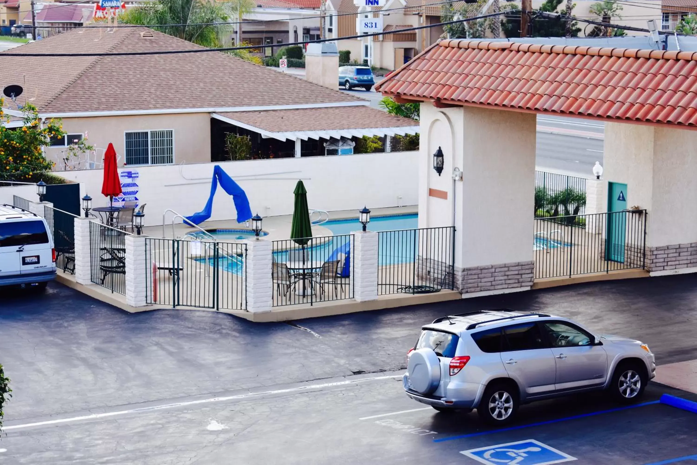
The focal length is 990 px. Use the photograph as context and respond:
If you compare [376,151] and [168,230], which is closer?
[168,230]

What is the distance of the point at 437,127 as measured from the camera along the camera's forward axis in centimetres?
2197

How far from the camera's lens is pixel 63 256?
24.3 metres

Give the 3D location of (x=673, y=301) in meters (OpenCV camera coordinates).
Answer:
(7.07, 1.50, 21.61)

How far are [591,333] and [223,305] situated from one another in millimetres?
8636

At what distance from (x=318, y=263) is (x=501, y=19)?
5771cm

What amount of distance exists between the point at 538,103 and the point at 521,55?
6.12 ft

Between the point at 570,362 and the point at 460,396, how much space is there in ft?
6.13

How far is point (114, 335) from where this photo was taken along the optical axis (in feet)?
62.3

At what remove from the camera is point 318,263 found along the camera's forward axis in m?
21.3

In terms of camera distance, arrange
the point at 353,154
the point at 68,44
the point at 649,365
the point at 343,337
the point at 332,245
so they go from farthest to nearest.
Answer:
the point at 68,44 → the point at 353,154 → the point at 332,245 → the point at 343,337 → the point at 649,365

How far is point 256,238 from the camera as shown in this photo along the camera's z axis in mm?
19562

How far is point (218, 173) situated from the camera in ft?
95.5

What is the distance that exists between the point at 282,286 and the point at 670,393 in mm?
8840

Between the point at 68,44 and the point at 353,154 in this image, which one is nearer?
the point at 353,154

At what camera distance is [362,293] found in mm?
20828

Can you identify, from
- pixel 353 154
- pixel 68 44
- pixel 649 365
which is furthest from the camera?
pixel 68 44

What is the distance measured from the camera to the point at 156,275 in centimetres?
2161

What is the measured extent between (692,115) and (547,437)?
19.9 feet

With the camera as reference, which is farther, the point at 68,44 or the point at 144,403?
the point at 68,44

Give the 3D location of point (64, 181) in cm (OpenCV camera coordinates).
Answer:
(-790, -141, 2762)

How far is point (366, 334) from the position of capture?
19297 mm

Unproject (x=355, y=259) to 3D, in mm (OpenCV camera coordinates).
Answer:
(143, 560, 20734)
